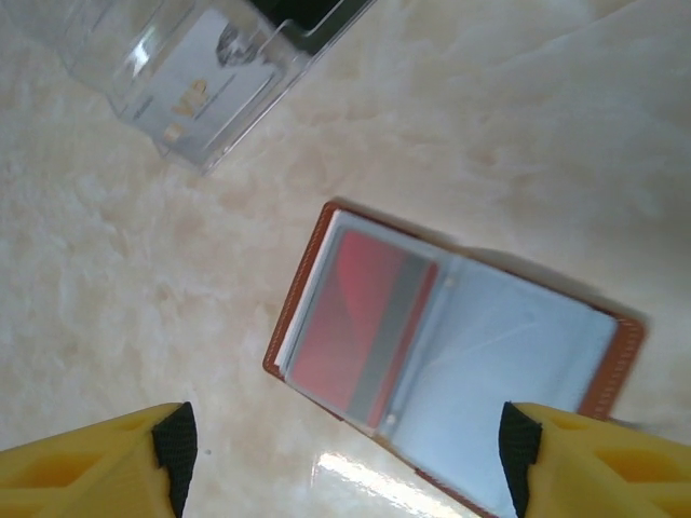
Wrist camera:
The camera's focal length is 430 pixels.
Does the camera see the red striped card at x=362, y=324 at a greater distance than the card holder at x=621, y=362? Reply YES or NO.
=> YES
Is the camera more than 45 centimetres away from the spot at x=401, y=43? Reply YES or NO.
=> NO
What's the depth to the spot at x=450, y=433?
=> 18.8 centimetres
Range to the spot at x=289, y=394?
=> 24.1 centimetres
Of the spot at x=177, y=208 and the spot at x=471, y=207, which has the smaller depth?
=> The spot at x=471, y=207
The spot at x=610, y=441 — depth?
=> 7.0 centimetres
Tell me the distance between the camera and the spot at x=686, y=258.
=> 16.1 centimetres
